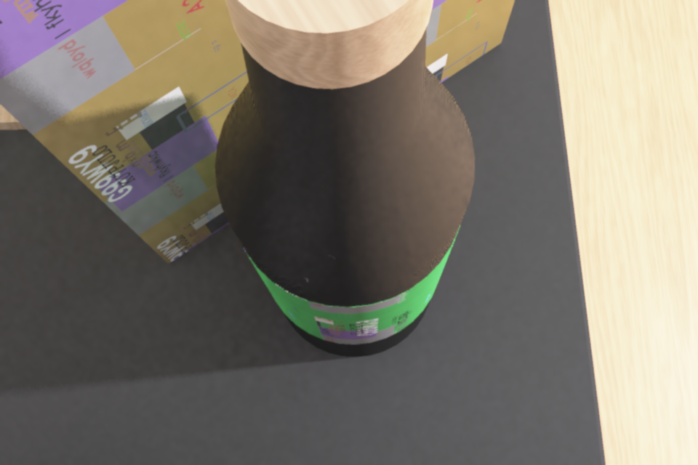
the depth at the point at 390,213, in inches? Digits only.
6.8
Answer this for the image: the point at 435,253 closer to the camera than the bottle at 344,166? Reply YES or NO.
NO
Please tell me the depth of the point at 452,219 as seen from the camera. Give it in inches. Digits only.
7.6
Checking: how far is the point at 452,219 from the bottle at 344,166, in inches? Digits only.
1.8
